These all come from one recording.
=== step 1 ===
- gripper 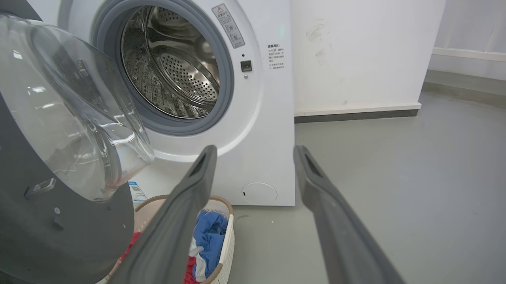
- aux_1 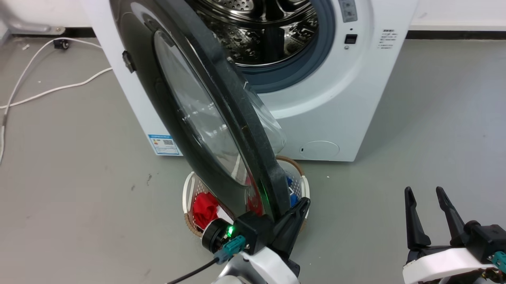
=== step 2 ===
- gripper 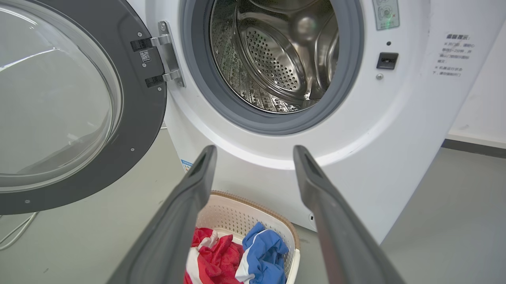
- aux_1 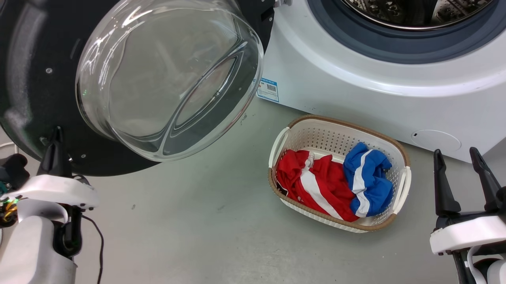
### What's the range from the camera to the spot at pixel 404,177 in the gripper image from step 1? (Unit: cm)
70.5 cm

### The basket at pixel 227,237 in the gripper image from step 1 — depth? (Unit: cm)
44.8 cm

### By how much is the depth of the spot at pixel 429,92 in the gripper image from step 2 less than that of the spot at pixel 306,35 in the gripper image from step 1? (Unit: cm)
62.8 cm

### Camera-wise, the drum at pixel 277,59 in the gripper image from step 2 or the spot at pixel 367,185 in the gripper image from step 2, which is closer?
the spot at pixel 367,185 in the gripper image from step 2

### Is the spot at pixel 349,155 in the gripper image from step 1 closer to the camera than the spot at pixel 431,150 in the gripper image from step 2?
no

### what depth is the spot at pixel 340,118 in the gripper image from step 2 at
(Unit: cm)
33.9 cm

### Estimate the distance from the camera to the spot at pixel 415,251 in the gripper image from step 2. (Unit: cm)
49.5 cm

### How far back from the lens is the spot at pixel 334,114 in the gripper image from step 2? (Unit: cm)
34.0 cm

